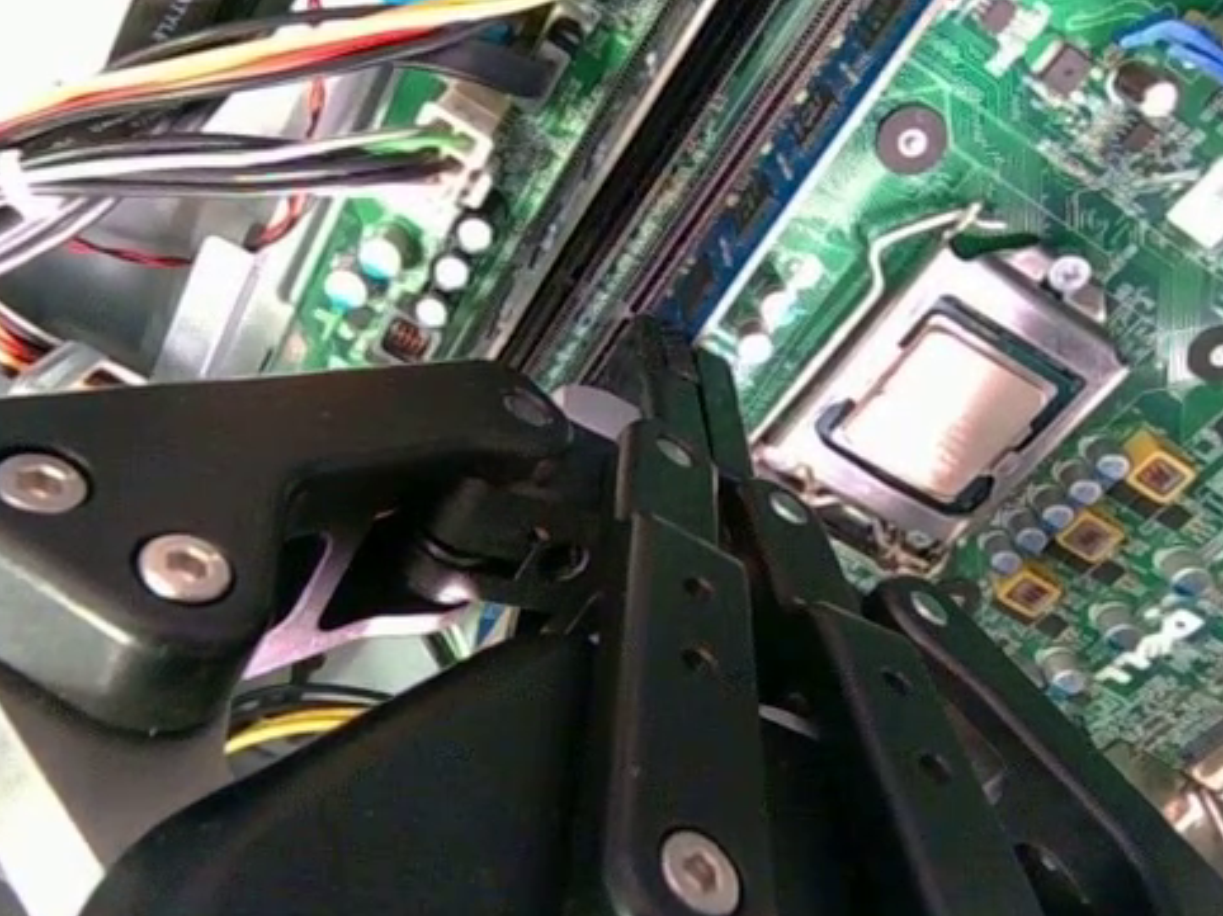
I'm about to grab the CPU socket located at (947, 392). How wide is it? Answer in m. Around 0.058 meters, I'd say.
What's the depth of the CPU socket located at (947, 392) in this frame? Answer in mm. About 192 millimeters.
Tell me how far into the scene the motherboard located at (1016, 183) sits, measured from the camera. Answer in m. It's roughly 0.175 meters from the lens.
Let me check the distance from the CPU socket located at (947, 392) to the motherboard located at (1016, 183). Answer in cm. I get 4.0 centimeters.
